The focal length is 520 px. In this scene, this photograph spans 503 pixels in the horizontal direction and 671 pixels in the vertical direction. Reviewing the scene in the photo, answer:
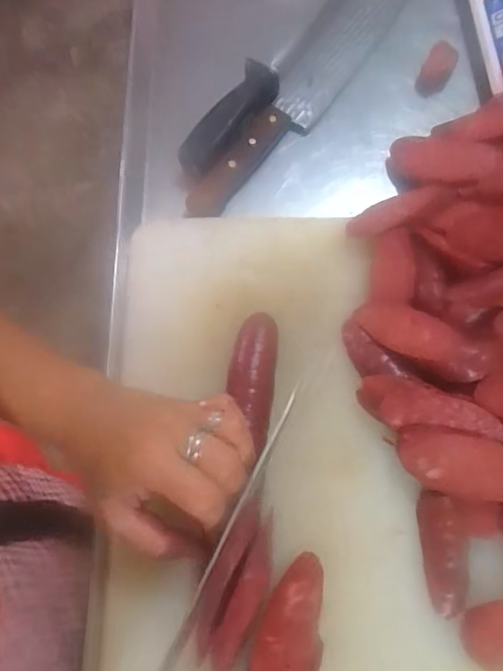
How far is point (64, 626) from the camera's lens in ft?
1.170

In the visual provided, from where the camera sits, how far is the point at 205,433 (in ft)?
0.971

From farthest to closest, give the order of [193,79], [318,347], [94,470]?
1. [193,79]
2. [318,347]
3. [94,470]

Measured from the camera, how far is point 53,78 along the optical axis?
1580 millimetres

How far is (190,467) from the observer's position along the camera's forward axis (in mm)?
288

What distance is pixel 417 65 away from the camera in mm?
496

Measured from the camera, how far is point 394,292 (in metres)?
0.381

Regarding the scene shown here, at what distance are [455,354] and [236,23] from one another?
0.456m

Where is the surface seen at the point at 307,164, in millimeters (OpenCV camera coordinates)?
(52, -155, 464)

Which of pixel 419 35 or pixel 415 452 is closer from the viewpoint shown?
pixel 415 452

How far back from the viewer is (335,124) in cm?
47.9

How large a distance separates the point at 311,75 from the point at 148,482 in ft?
1.287

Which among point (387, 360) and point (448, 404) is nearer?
point (448, 404)

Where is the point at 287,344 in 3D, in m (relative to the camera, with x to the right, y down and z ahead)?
(0.029, 0.007, 0.383)

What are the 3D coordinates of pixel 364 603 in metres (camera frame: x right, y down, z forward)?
(0.073, 0.169, 0.327)

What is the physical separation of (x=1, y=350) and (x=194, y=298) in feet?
0.433

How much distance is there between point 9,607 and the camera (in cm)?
31.6

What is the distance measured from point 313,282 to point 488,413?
0.159m

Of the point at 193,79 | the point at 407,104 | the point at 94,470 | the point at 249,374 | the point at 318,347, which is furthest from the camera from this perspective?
the point at 193,79

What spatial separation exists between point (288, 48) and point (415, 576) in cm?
45.9

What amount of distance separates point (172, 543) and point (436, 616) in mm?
172

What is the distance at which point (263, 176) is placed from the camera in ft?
1.495

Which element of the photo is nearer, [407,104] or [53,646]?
[53,646]
